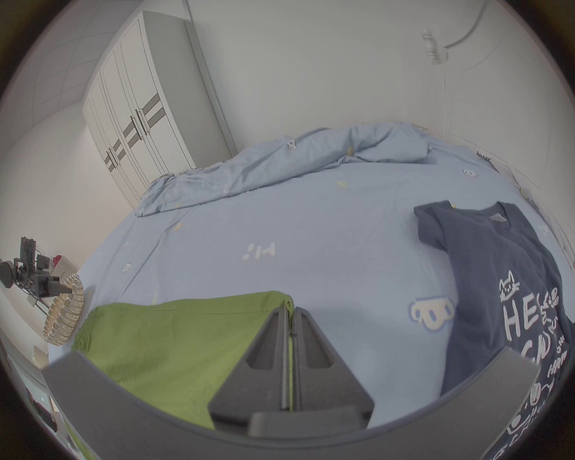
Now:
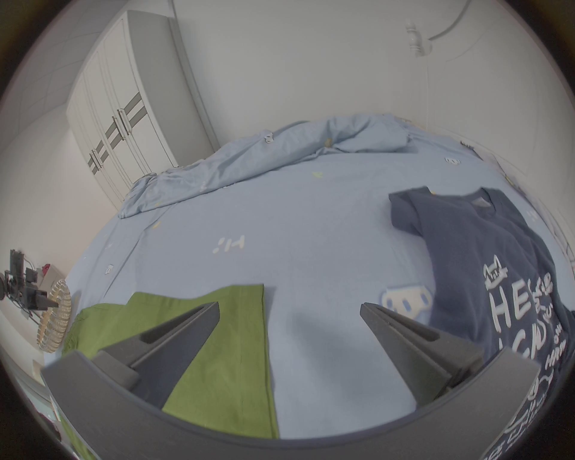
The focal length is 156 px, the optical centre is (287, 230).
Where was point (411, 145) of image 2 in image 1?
[431, 155]
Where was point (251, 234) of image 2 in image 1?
[280, 242]
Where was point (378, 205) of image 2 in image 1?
[404, 218]
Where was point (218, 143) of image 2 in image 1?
[235, 146]
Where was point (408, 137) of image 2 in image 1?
[428, 147]
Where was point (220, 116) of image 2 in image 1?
[237, 120]
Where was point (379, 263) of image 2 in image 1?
[407, 275]
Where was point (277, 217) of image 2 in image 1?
[305, 226]
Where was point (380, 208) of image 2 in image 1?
[405, 221]
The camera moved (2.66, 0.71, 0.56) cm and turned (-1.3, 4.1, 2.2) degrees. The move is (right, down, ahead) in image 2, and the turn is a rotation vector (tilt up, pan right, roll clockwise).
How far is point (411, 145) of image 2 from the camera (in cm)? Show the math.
Match in image 1: (431, 155)
Lens distortion: too large to triangulate
Depth by eye ~ 31.3 cm
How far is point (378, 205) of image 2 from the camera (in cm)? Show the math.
Match in image 1: (404, 218)
Lens distortion: too large to triangulate
Depth by eye ~ 20.5 cm
